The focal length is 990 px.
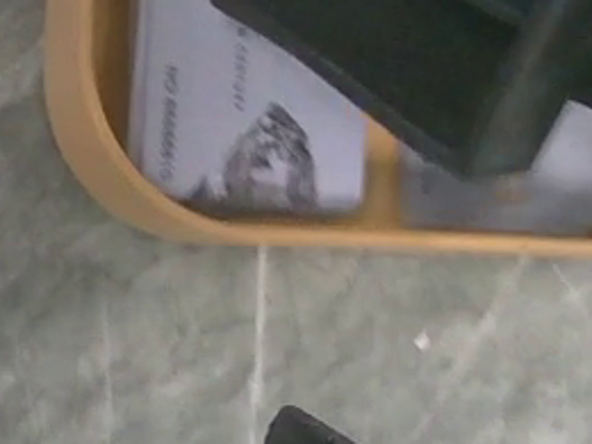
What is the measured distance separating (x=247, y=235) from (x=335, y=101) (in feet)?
0.147

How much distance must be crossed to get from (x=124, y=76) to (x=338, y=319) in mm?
90

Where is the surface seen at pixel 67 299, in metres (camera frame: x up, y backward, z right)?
(-0.019, -0.235, -0.055)

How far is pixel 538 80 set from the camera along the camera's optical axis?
0.514ft

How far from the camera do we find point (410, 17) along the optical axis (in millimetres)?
179

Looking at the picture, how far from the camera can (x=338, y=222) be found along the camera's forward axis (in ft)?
0.791

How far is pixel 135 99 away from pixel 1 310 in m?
0.060

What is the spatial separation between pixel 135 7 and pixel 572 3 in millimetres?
102

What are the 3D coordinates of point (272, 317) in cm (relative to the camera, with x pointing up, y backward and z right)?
(-2.5, -26.1, -0.7)

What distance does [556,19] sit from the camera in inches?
5.95

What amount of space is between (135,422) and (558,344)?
12.8cm

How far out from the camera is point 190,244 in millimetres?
251

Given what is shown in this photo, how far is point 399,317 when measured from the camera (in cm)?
27.9

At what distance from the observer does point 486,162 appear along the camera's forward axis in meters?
0.161

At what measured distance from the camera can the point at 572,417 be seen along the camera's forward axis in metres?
0.305

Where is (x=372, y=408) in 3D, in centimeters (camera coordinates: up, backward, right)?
(-5.0, -27.4, 1.9)

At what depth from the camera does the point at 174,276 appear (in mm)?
248
